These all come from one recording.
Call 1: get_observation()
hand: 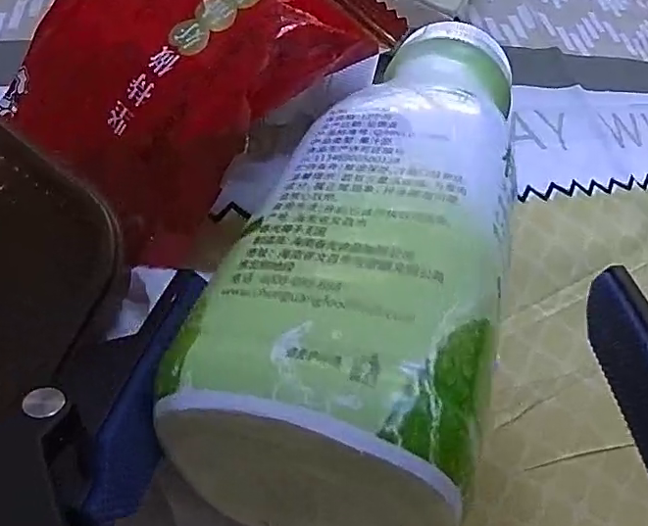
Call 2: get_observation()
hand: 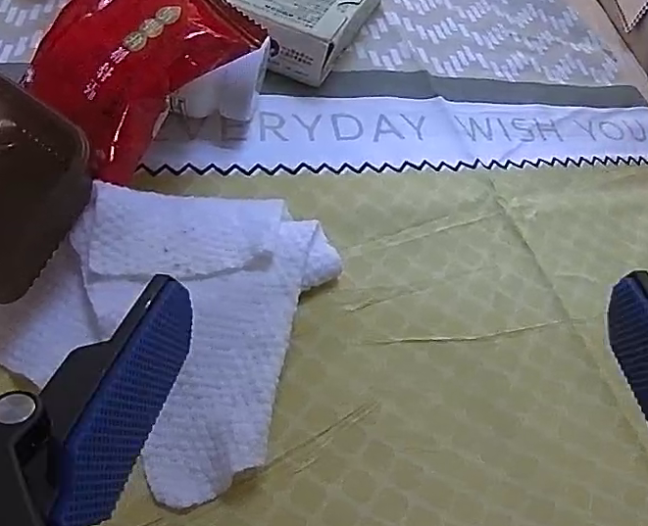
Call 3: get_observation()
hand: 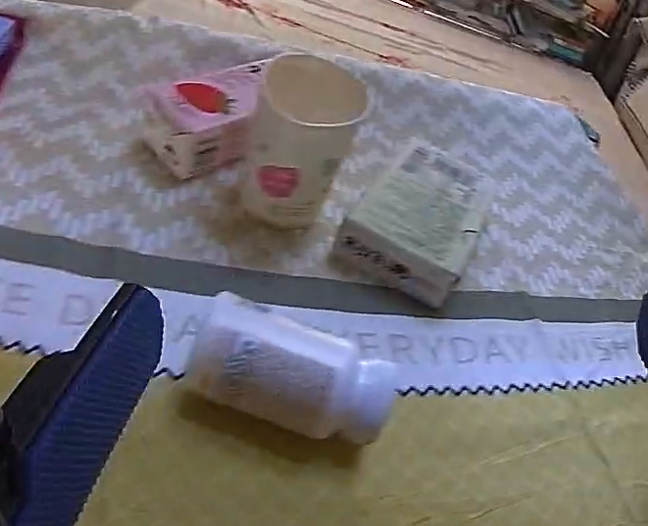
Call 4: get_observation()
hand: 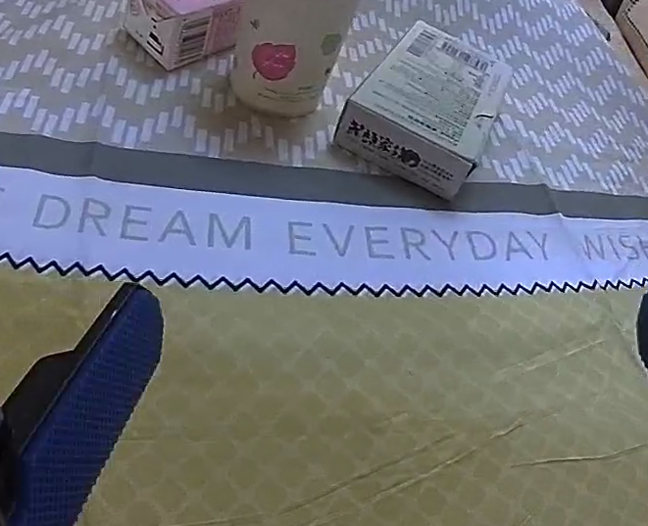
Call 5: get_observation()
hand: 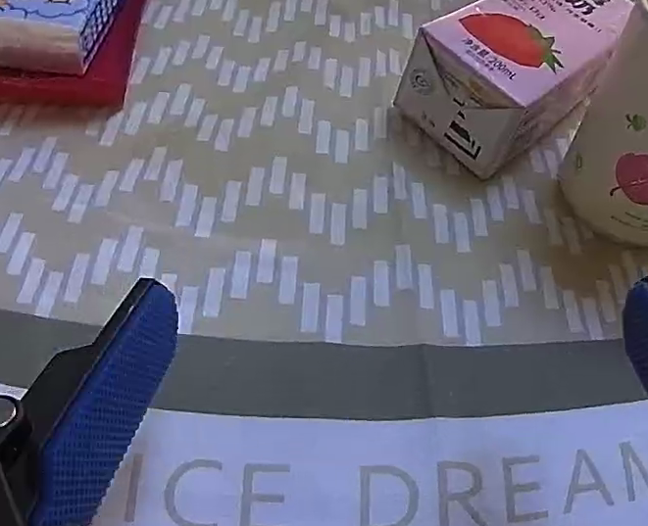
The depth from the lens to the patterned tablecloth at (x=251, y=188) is 19.4 cm.
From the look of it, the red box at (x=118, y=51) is 21.4 cm from the camera.
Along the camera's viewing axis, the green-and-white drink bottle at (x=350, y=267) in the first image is 9.4 cm out.
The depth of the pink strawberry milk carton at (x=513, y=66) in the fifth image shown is 18.7 cm.
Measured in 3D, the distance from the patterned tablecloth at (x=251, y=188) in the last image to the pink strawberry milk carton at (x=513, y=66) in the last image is 9.6 cm.
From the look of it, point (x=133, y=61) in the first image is 12.5 cm from the camera.
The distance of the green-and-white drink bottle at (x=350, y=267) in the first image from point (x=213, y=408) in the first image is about 3.1 cm.
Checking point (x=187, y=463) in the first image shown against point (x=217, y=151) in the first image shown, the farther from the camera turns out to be point (x=217, y=151) in the first image shown.
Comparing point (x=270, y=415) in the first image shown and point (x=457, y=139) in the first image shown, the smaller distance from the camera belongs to point (x=270, y=415) in the first image shown.
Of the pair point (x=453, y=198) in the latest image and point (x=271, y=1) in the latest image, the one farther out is point (x=271, y=1) in the latest image.
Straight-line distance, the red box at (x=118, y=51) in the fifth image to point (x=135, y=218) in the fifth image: 7.6 cm.
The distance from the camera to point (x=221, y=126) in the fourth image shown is 30.1 cm.
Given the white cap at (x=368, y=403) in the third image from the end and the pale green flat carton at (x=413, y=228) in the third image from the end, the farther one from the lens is the pale green flat carton.
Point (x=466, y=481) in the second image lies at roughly 18.9 cm from the camera.
